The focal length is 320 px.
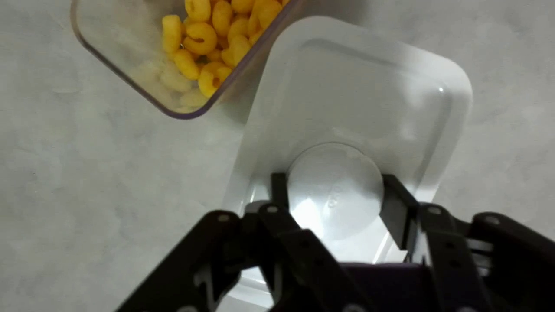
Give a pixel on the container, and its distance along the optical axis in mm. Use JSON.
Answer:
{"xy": [186, 116], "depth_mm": 201}

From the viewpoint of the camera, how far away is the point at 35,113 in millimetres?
366

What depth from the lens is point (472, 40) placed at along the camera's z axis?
0.331 m

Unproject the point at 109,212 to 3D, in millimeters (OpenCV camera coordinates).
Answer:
(-210, 67, 392)

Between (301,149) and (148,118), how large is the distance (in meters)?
0.253

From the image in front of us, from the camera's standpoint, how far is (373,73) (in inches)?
6.38

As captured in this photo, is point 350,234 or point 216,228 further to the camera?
point 350,234

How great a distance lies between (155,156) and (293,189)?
25.8 centimetres

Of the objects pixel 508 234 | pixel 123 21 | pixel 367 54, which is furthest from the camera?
pixel 123 21

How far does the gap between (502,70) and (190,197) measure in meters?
0.374

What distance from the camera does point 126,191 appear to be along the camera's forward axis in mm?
385

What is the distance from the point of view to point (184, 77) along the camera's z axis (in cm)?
32.2

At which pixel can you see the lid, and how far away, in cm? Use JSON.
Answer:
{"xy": [364, 95], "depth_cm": 16.5}

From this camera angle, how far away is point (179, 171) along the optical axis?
1.237 feet

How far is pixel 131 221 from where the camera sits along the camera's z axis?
15.51 inches

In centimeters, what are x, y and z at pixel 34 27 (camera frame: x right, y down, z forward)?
(-26.4, -14.1, 34.3)

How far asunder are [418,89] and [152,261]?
376 millimetres

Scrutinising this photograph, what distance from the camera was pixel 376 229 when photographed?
188 millimetres

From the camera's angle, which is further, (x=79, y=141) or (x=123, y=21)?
(x=79, y=141)
